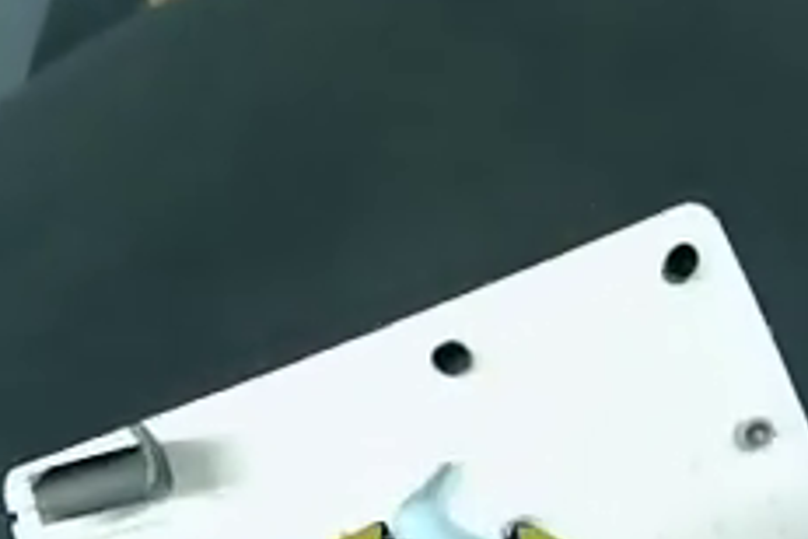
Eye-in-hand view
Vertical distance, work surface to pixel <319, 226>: 0.0 cm
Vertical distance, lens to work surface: 24.7 cm
